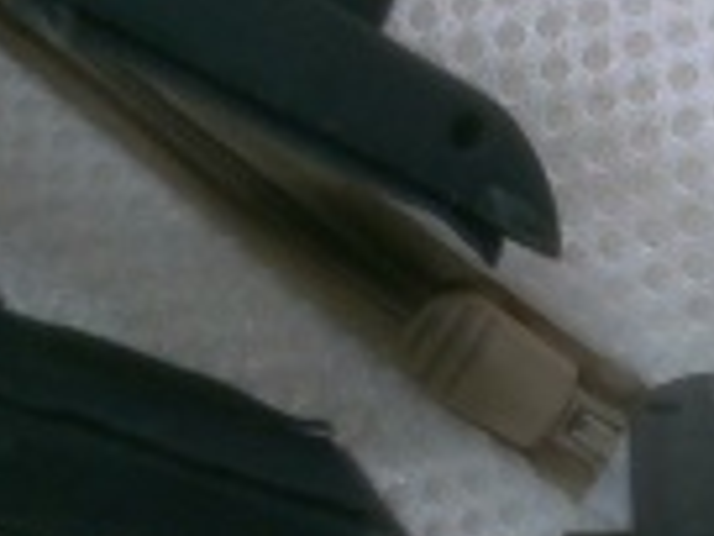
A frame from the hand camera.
Input: Which would the camera see as farther away: the point at column 44, row 176 or the slider at column 496, row 375? Answer in a sentence.
Output: It's the point at column 44, row 176.
Input: Compute the depth of the point at column 685, row 260 in camera coordinates. Report lengths in cm. Tell me briefly.
Output: Approximately 10.8 centimetres.
Input: Between the slider at column 496, row 375 and the point at column 102, row 223, how far is it? Report lengths in cm. Tell me briefly.
Output: Around 4.9 centimetres.
Input: I want to know how far the point at column 291, row 391 is from the camera. Report lengths in cm. Answer in a sentence.
Output: It's about 12.5 centimetres away.
Input: Which is farther from the spot the photo was taken from, the point at column 55, row 370 or the point at column 459, row 260? Answer in a sentence.
Output: The farther one is the point at column 459, row 260.
